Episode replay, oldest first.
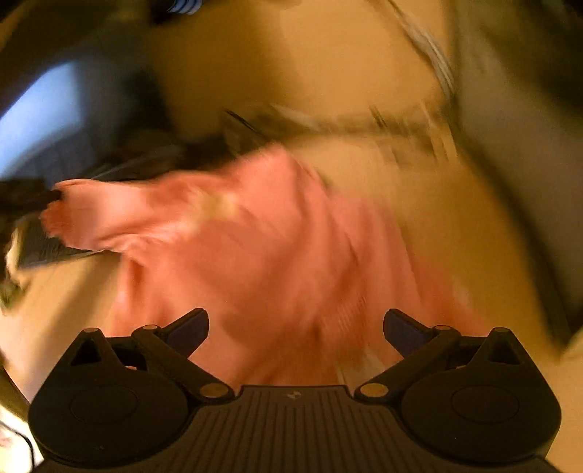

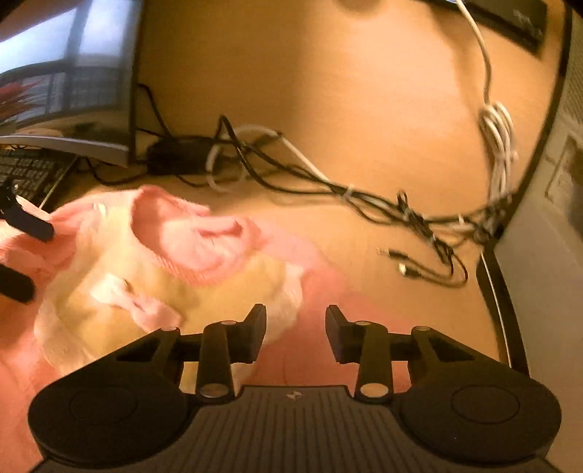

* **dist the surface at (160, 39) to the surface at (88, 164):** 224 millimeters
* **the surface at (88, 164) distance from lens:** 316 millimeters
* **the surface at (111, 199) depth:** 234 millimeters
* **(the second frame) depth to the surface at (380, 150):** 318 millimeters
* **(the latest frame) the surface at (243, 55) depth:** 290 millimeters
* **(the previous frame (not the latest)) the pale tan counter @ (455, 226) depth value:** 247 millimeters
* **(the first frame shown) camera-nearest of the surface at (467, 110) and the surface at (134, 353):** the surface at (134, 353)
